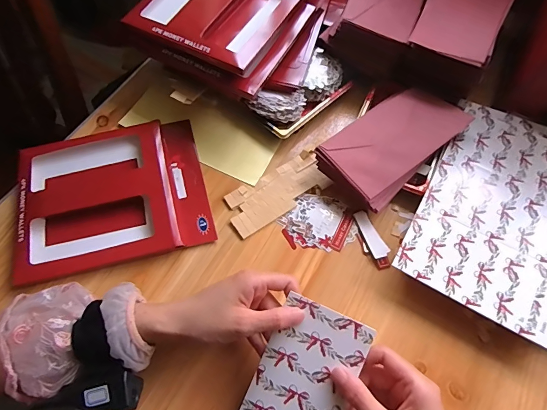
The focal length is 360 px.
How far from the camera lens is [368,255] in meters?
0.438

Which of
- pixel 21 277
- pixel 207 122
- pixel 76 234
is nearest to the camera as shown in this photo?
pixel 21 277

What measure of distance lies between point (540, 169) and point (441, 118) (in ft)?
0.419

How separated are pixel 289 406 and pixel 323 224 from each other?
8.04 inches

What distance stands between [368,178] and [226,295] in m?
0.221

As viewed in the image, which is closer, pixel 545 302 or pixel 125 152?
pixel 545 302

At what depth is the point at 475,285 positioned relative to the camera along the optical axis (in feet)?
1.316

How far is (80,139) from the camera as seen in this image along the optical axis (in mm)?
470

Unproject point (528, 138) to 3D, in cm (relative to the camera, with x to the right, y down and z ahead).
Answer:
(32.0, -8.4, 49.5)

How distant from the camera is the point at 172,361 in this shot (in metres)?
0.368

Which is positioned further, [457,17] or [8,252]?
[457,17]

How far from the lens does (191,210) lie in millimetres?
446

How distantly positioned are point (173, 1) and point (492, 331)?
0.571m

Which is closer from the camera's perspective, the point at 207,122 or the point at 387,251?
the point at 387,251

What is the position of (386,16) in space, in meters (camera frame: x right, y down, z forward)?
(0.150, -0.254, 0.507)

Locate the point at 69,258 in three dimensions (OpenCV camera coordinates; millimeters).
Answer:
(-237, 62, 399)

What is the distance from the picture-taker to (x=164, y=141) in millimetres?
490

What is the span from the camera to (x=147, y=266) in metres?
0.412

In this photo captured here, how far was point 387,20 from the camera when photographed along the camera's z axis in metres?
0.501

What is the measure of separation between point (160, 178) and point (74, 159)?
12.5 cm

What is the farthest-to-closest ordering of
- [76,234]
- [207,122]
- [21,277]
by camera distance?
1. [207,122]
2. [76,234]
3. [21,277]

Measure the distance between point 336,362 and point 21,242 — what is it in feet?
1.226

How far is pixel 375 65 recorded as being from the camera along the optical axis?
0.527 m
